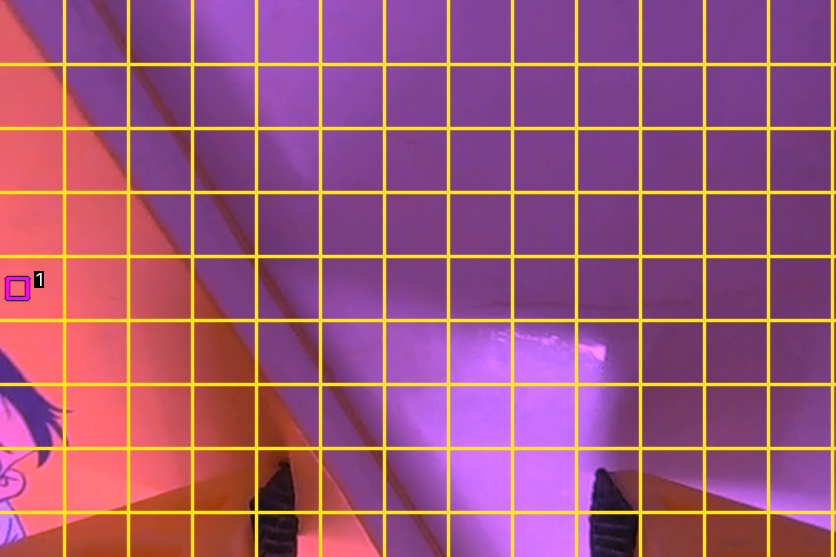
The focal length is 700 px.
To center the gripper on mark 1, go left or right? left
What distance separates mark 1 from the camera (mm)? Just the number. 83
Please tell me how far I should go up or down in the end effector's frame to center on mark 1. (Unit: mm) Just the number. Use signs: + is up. 31
